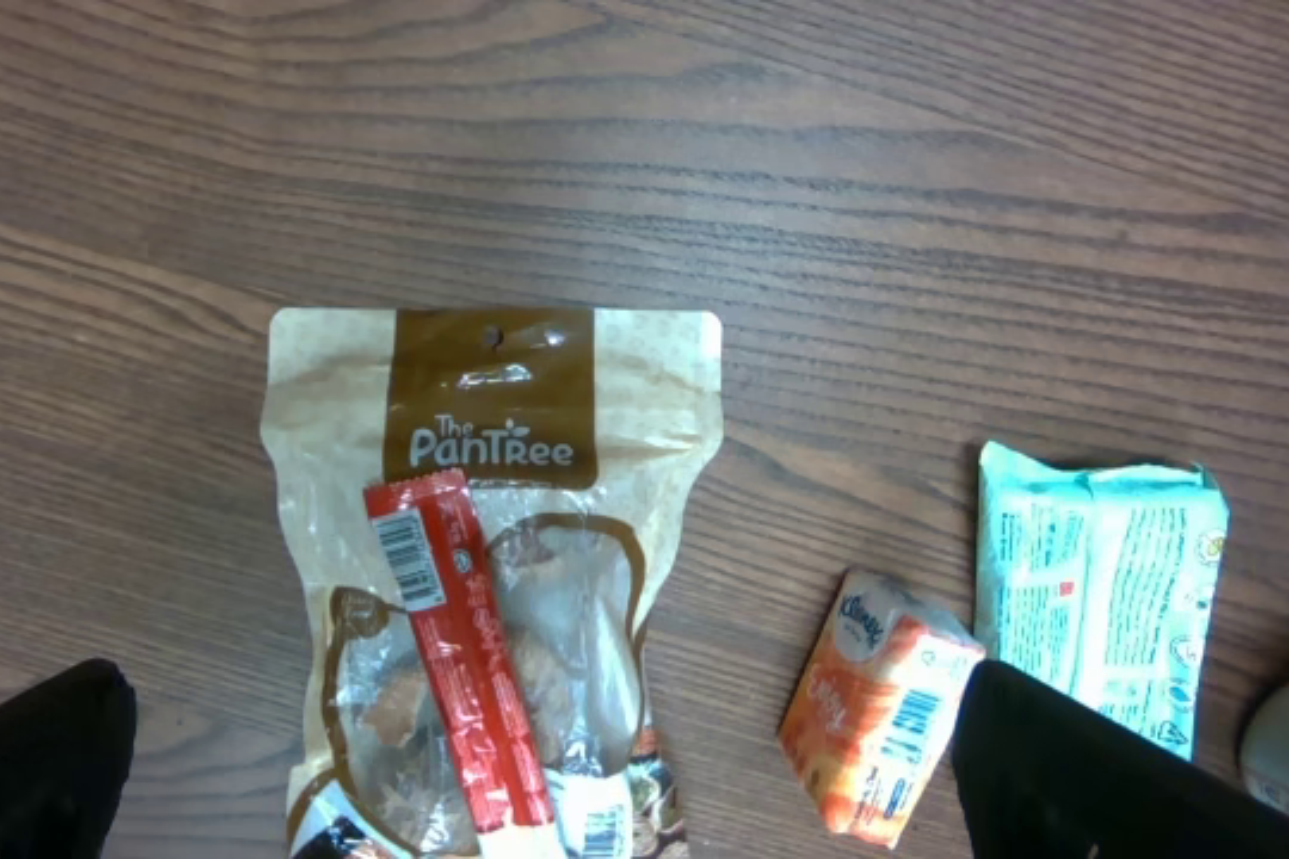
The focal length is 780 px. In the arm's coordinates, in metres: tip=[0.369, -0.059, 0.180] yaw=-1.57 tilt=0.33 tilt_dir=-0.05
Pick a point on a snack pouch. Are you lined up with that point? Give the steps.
Snack pouch: pixel (1099, 540)
Spot straight below the gripper: (520, 470)
Offset right in the picture ≈ 0.195 m
Offset up in the picture ≈ -0.022 m
Picture right, in the arm's axes = (cos(yaw), sin(yaw)) = (cos(-1.57), sin(-1.57)) = (0.001, -1.000)
Picture up, in the arm's axes = (-sin(yaw), cos(yaw)) = (1.000, 0.001)
Move = offset right * picture right + offset up * picture up = 0.195 * (0.001, -1.000) + (-0.022) * (1.000, 0.001) = (-0.022, -0.195) m
New position = tip + move = (0.369, -0.059) + (-0.022, -0.195) = (0.347, -0.254) m
Length of the move = sqrt((-0.022)^2 + (-0.195)^2) = 0.196 m
Lined up (within 0.02 m)? 0.196 >= 0.02, so no
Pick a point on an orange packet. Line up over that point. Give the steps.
Orange packet: pixel (867, 728)
Spot straight below the gripper: (520, 470)
Offset right in the picture ≈ 0.111 m
Offset up in the picture ≈ -0.078 m
Picture right, in the arm's axes = (cos(yaw), sin(yaw)) = (cos(-1.57), sin(-1.57)) = (0.001, -1.000)
Picture up, in the arm's axes = (-sin(yaw), cos(yaw)) = (1.000, 0.001)
Move = offset right * picture right + offset up * picture up = 0.111 * (0.001, -1.000) + (-0.078) * (1.000, 0.001) = (-0.078, -0.111) m
New position = tip + move = (0.369, -0.059) + (-0.078, -0.111) = (0.291, -0.170) m
Length of the move = sqrt((-0.078)^2 + (-0.111)^2) = 0.136 m
Lined up before moving (within 0.02 m)? 0.136 >= 0.02, so no
